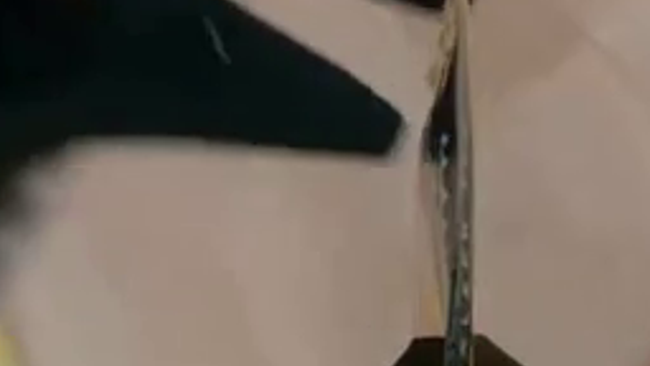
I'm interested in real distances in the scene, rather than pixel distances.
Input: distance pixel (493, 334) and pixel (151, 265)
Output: 13.8 centimeters
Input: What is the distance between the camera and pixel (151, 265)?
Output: 30.8 centimeters
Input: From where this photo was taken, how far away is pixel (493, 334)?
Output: 22.8 centimeters
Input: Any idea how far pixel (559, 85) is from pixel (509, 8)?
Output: 3.7 centimeters
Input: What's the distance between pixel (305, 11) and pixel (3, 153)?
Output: 18.4 centimeters
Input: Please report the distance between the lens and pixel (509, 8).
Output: 27.3 centimeters
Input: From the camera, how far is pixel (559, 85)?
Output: 25.1 centimeters
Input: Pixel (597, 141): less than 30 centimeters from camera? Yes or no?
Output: yes
